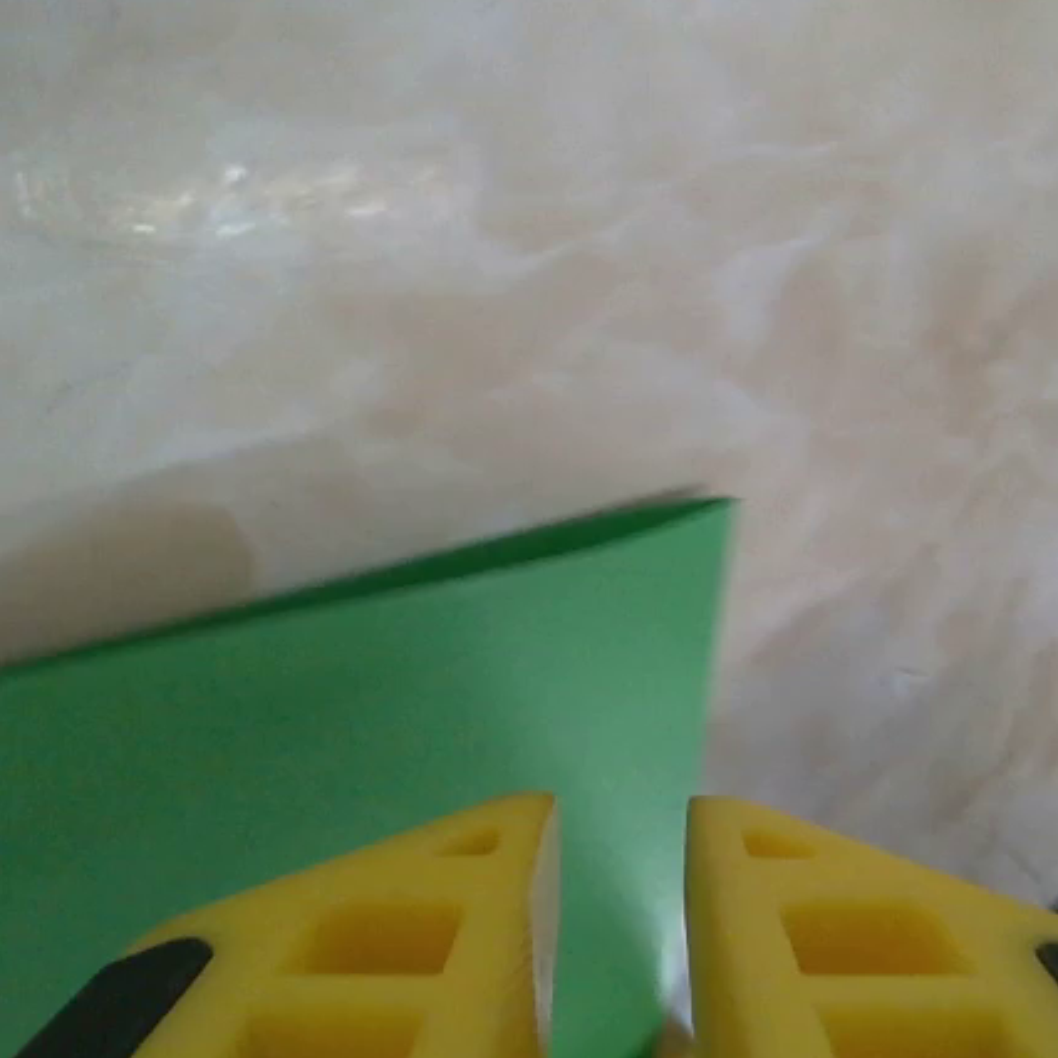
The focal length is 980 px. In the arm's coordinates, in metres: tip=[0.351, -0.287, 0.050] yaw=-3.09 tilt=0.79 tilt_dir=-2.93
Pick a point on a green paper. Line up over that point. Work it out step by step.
Green paper: pixel (286, 739)
Where the gripper would land: (436, 713)
Error right in the image ≈ -0.018 m
Error up in the image ≈ 0.004 m
Image right, in the arm's axes = (cos(yaw), sin(yaw)) = (cos(-3.09), sin(-3.09)) = (-0.999, -0.052)
Image up, in the arm's axes = (-sin(yaw), cos(yaw)) = (0.052, -0.999)
Move = error right × image right + error up × image up = -0.018 × (-0.999, -0.052) + 0.004 × (0.052, -0.999) = (0.018, -0.003) m
Target = tip + move = (0.351, -0.287) + (0.018, -0.003) = (0.369, -0.290) m
Distance to move = √(0.018² + (-0.003)²) = 0.018 m
Lined up before moving (within 0.02 m)? 0.018 < 0.02, so yes
